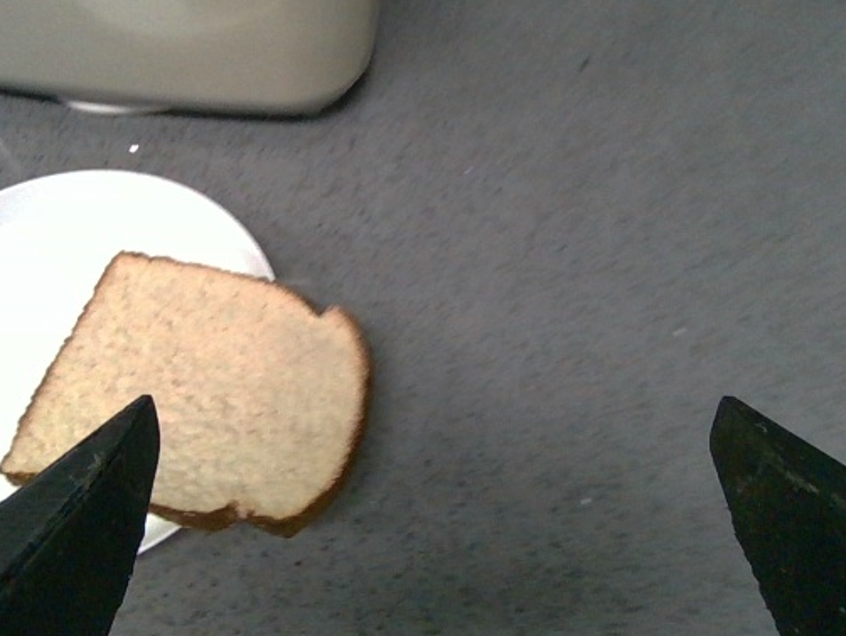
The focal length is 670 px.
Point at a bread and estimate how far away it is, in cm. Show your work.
Location: (257, 378)
Opposite edges: (164, 516), (225, 273)
Size in pixels = √((225 - 164)² + (516 - 273)²) = 251 px
Real size ≈ 10.1 cm
Depth = focal length × real size / size in pixels = 670 × 10.1 / 251 = 27.0 cm
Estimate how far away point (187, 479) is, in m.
0.25
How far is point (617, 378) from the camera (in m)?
0.31
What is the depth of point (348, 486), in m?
0.28
